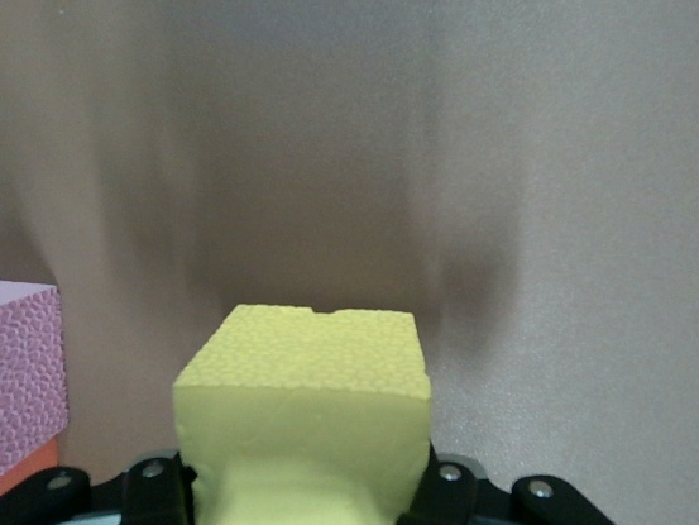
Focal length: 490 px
* **straight-line distance the yellow block at (x=306, y=424) to the point at (x=348, y=309):** 6.5 cm
* **the point at (x=291, y=429)–the point at (x=253, y=86) distance:** 11.1 cm
* **which nearer the point at (x=346, y=242) vs the yellow block at (x=306, y=424):** The yellow block at (x=306, y=424)
* **d(the point at (x=346, y=242), the point at (x=400, y=358)):** 5.5 cm
